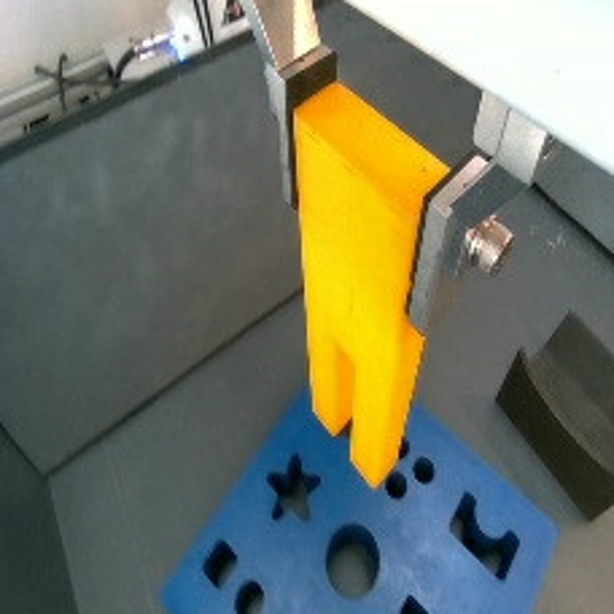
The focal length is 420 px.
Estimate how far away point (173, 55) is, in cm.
64.5
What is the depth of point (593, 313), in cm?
49.0
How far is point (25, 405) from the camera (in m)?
0.397
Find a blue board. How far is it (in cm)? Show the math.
Pixel: (257, 558)
Edge pixels: (206, 529), (553, 529)
Apparent span = 553 − 206 = 347 px
True span ≈ 28.3 cm
Distance = focal length × true span / apparent span = 420 × 28.3 / 347 = 34.3 cm
